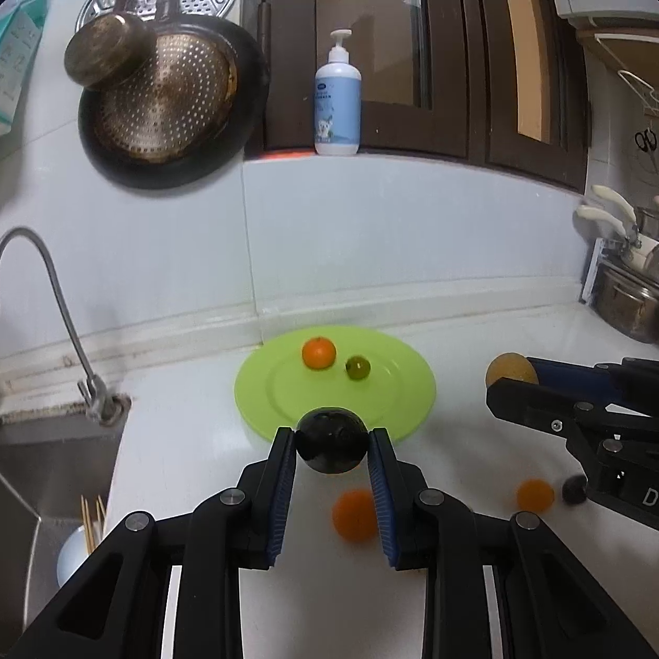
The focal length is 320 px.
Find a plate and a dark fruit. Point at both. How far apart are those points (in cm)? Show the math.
Plate: pixel (403, 414), depth ≈ 31.2 cm
Dark fruit: pixel (331, 441), depth ≈ 11.0 cm
Gap in the image plane ≈ 7.8 cm
Depth gap = 31.2 - 11.0 = 20.2 cm
Distance = sqrt(gap in the image plane^2 + depth gap^2) = sqrt(7.8^2 + 20.2^2) = 21.7 cm
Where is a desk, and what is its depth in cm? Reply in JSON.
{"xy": [189, 419], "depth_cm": 32.4}
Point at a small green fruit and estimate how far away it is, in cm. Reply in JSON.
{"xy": [357, 368], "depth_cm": 36.2}
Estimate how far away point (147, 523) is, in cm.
6.3
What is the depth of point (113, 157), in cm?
23.8
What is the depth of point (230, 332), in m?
0.421
